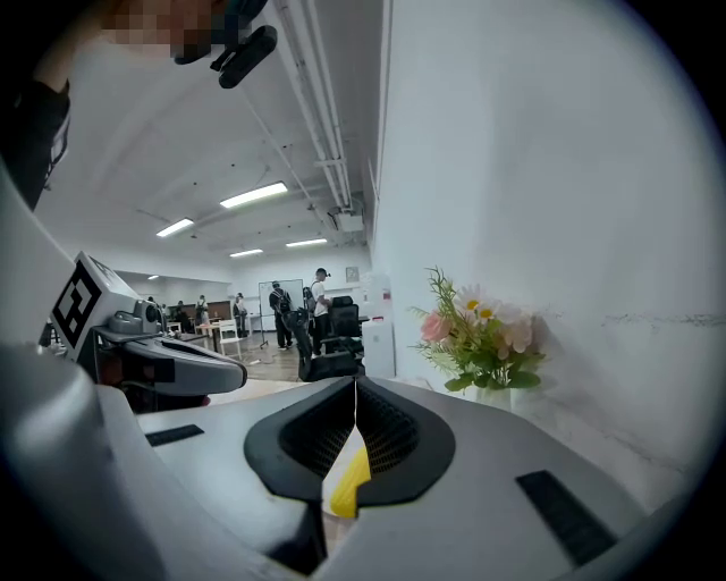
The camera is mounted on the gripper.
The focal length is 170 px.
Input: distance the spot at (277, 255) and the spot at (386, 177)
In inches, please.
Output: approximately 171.8 inches
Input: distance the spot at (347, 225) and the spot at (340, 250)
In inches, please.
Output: approximately 37.9 inches
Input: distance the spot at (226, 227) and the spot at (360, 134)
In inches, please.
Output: approximately 157.6 inches
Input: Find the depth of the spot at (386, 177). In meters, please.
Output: approximately 1.198 meters
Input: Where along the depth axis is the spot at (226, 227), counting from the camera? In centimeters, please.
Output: approximately 371.2 centimeters
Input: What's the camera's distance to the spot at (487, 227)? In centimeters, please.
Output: approximately 24.3 centimeters
